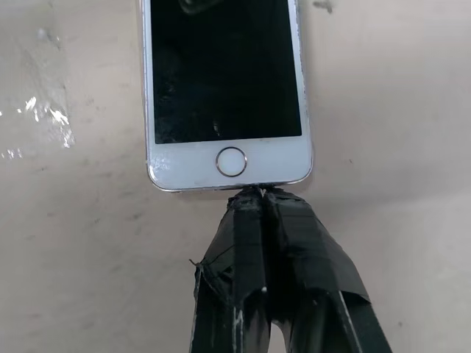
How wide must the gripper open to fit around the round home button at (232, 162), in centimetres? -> about 1.0 centimetres
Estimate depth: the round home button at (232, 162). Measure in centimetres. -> about 9.9 centimetres
